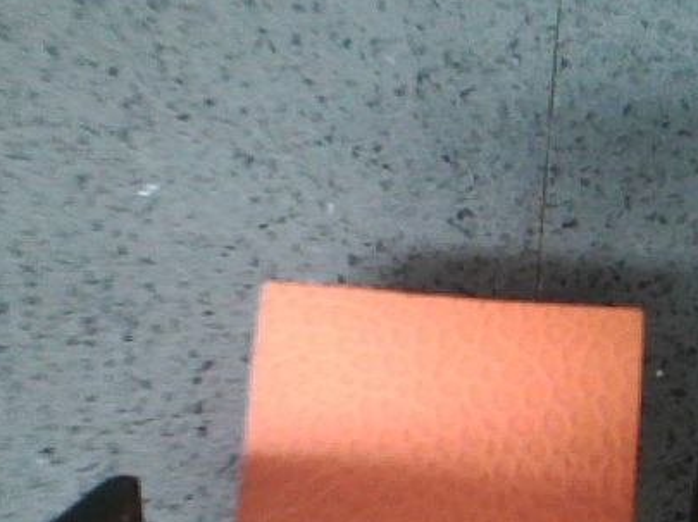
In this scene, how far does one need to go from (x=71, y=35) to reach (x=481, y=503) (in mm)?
162

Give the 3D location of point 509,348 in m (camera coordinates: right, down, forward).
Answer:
(0.025, 0.014, 0.130)

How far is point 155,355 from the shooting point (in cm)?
20.2

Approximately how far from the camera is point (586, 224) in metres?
0.192

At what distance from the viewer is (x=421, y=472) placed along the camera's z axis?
0.128m

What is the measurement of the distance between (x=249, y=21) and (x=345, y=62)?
2.7 cm

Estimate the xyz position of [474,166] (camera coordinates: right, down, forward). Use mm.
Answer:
(30, -22, 199)

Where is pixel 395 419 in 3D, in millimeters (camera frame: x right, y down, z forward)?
(7, 25, 130)

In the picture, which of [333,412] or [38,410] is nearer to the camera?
[333,412]

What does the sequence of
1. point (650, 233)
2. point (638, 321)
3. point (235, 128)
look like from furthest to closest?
1. point (235, 128)
2. point (650, 233)
3. point (638, 321)

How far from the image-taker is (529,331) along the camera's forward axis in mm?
130

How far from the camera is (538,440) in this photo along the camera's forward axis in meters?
0.126

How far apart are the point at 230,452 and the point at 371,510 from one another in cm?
7.4

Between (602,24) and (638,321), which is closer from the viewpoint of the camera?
(638,321)

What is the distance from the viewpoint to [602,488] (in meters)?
0.123

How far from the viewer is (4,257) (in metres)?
0.213

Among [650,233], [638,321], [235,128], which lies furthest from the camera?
[235,128]

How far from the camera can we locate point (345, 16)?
8.37 inches

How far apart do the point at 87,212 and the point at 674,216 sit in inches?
5.48

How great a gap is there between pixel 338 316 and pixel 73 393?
3.73 inches

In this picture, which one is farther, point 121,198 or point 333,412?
point 121,198

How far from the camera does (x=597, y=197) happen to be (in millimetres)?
193

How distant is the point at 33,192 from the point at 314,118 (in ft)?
0.234
